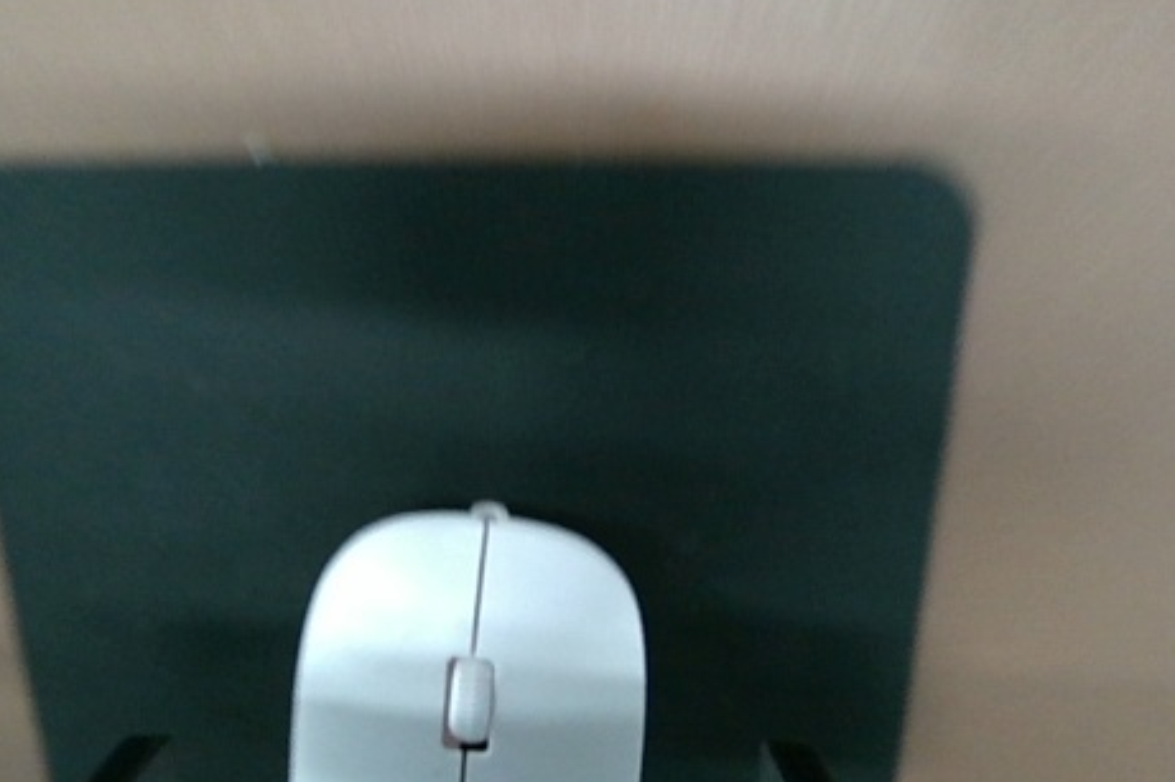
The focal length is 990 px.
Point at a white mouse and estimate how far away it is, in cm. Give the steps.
Pixel: (470, 648)
Endpoints: (291, 747), (641, 747)
Apparent span = 641 − 291 = 350 px
True span ≈ 6.1 cm
Distance = focal length × true span ÷ apparent span = 990 × 6.1 ÷ 350 = 17.3 cm
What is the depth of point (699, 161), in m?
0.15
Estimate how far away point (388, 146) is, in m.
0.15
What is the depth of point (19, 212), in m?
0.15
